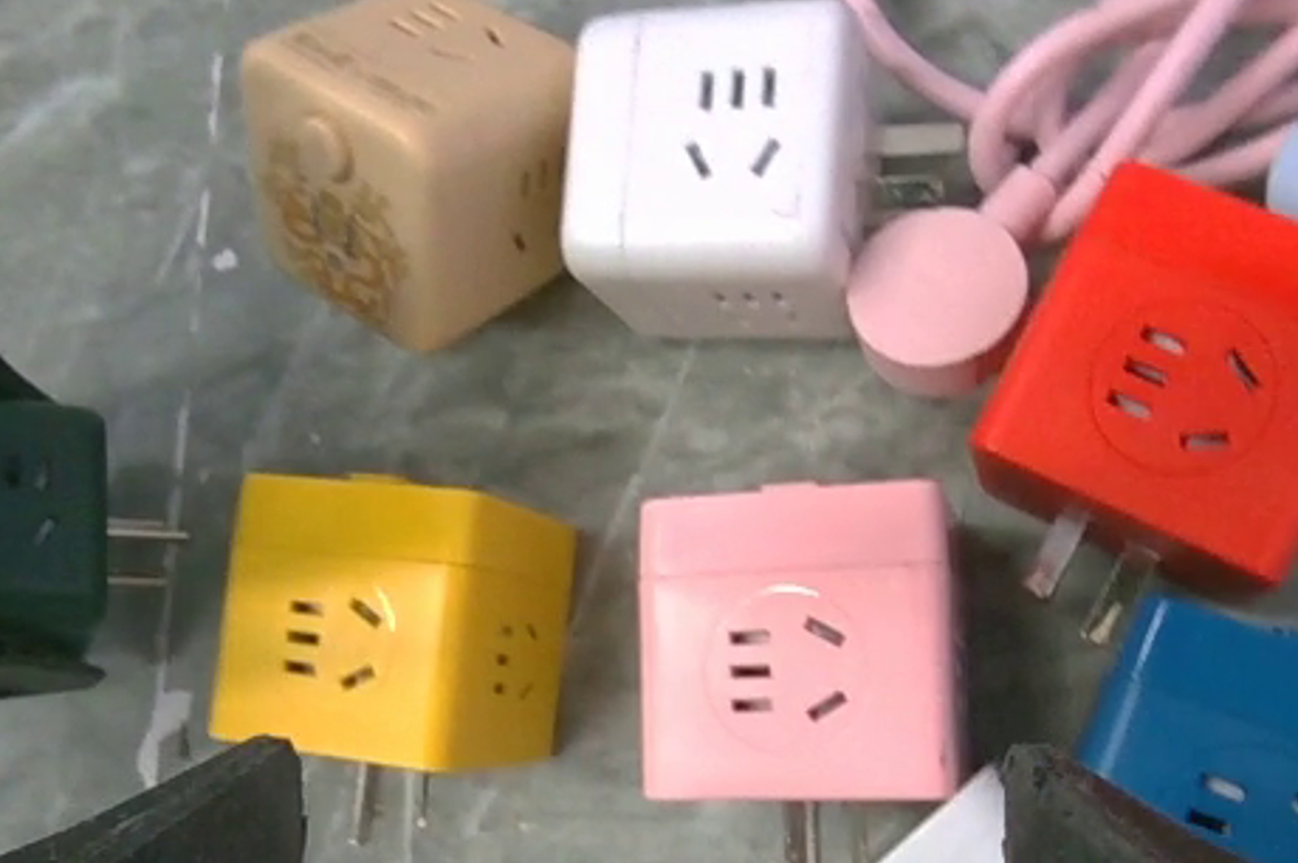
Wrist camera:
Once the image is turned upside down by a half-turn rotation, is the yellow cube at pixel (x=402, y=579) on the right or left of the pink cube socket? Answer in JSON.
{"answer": "right"}
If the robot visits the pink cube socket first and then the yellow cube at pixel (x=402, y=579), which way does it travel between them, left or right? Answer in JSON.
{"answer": "left"}
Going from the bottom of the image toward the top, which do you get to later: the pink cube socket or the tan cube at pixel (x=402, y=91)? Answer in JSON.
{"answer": "the tan cube"}
